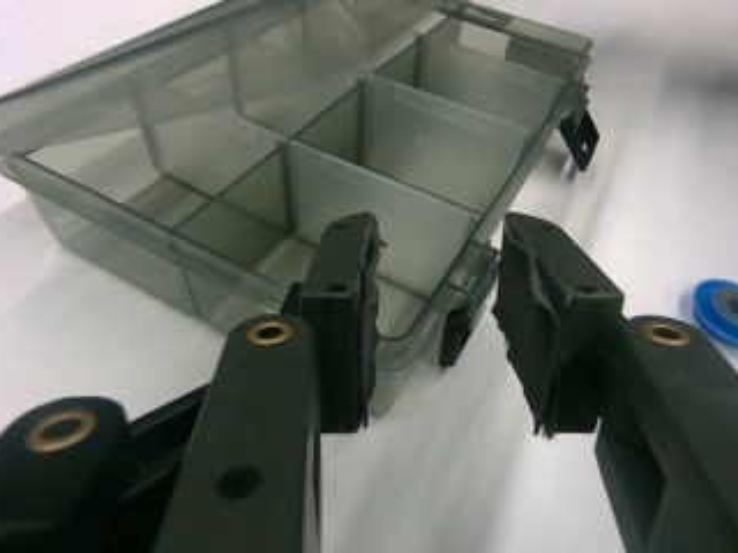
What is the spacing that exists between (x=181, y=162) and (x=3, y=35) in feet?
0.535

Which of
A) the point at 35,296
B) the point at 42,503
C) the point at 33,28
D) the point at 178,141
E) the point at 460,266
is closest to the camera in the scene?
the point at 42,503

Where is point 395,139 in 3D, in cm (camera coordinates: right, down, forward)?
(1.1, -5.3, 19.4)

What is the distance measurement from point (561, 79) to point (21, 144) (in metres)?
0.186

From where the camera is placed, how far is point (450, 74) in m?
0.217

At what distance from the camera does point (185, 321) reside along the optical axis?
0.525 feet

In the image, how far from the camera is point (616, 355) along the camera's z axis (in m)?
0.070

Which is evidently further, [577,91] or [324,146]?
[577,91]

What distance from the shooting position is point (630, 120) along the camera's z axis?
26.3 centimetres

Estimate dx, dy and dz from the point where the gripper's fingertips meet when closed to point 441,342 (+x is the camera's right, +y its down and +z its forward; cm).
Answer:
(0.3, 1.7, 3.0)

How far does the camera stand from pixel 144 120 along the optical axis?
184 millimetres

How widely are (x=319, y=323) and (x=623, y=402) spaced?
0.045 m

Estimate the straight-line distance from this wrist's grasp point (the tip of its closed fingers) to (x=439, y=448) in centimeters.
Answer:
5.2

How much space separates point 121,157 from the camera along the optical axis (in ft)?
0.620

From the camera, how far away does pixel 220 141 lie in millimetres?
172

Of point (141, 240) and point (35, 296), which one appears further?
point (35, 296)

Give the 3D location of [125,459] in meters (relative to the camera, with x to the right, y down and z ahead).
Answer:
(-0.027, 0.020, 0.057)

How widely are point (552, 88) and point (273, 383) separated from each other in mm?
184

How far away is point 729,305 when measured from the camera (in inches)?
6.67

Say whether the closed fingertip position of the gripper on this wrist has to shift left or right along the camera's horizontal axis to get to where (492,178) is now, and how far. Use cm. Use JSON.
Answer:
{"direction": "right", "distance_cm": 2.8}

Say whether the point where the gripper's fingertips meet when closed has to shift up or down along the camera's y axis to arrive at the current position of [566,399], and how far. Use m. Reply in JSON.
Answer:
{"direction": "down", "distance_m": 0.017}

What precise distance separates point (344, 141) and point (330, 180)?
0.131ft

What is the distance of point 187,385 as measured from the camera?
5.72 inches

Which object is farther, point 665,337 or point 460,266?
point 460,266

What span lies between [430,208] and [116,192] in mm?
123

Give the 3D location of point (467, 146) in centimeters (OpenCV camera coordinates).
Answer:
(3.6, -4.7, 18.0)

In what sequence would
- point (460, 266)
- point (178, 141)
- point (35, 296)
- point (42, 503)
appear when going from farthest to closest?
point (178, 141)
point (35, 296)
point (460, 266)
point (42, 503)
